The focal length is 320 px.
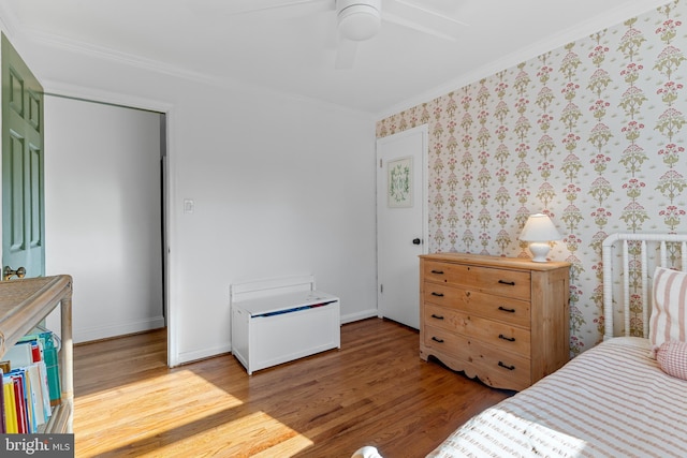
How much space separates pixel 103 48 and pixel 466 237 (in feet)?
10.6

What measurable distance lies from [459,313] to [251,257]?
188 cm

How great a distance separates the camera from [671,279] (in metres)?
1.59

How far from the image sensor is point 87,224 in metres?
3.10

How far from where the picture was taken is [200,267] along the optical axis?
2.72m

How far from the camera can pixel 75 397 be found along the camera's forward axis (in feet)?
6.96

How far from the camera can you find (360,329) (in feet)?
11.2

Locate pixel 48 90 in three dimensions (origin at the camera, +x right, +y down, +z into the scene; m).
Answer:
(-2.03, -0.96, 2.19)

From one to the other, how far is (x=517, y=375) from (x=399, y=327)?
1.51m

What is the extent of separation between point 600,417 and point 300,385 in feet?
5.83

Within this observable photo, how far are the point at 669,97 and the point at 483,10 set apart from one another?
3.80 feet

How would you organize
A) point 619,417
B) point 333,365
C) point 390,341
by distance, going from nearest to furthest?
point 619,417 → point 333,365 → point 390,341

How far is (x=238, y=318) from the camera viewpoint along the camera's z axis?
2715mm

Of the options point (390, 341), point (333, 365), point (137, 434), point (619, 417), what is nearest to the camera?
point (619, 417)

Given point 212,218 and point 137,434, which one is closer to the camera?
point 137,434

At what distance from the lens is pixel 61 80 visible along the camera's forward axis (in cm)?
223

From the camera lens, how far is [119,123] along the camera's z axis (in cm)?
325

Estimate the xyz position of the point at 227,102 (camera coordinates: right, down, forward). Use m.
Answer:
(-1.04, -1.13, 2.84)

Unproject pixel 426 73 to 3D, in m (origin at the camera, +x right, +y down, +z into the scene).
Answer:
(0.72, -1.36, 2.77)

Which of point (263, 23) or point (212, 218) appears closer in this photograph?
point (263, 23)

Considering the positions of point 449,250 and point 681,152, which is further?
point 449,250

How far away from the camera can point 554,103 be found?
227 cm

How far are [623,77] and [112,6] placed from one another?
3.11 m
